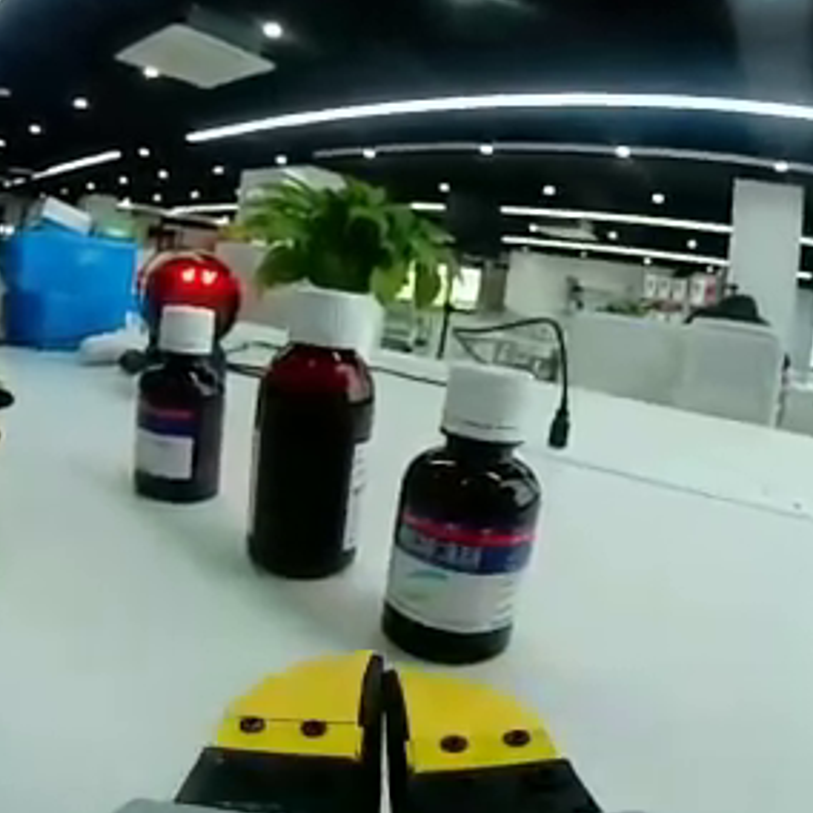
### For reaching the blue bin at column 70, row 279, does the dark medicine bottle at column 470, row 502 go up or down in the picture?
Up

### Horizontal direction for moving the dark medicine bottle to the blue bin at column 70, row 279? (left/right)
Left

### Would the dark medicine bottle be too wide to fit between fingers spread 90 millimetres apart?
No

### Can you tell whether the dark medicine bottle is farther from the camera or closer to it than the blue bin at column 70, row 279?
Closer

